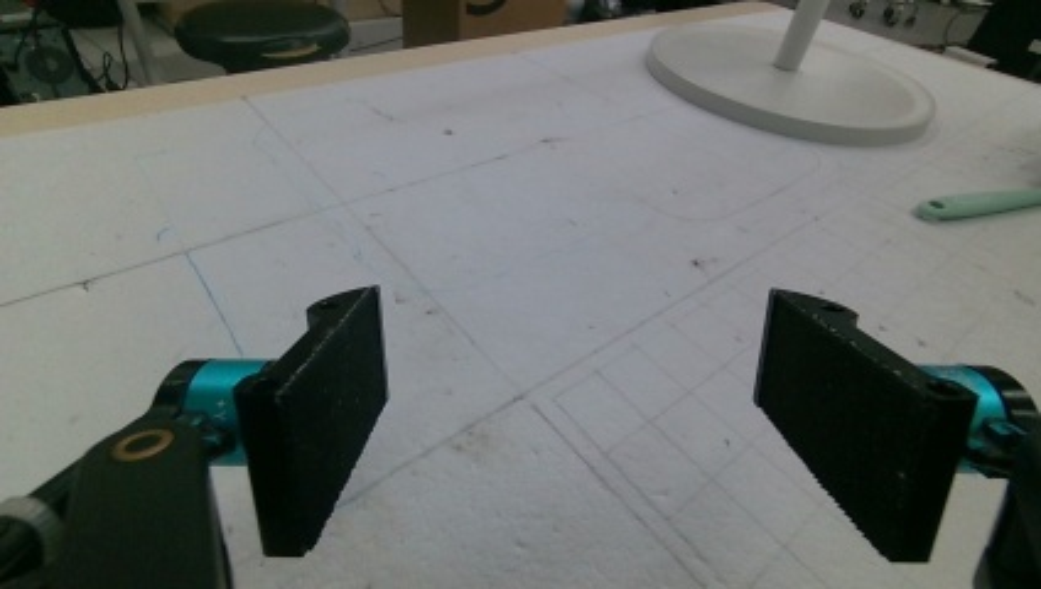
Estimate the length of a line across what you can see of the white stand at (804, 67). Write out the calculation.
Physical span ≈ 20.4 cm
Opposite edges: (663, 32), (930, 99)
Span in the image = √((930 − 663)² + (99 − 32)²) = 275 px
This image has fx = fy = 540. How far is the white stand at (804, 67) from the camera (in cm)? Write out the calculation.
Depth = focal length × physical span / span in the image = 540 × 20.4 / 275 = 40.1 cm
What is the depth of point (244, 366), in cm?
8.1
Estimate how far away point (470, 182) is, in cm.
26.1
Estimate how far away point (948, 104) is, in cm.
42.6
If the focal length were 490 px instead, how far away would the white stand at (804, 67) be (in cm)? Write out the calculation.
Depth = focal length × physical span / span in the image = 490 × 20.4 / 275 = 36.3 cm
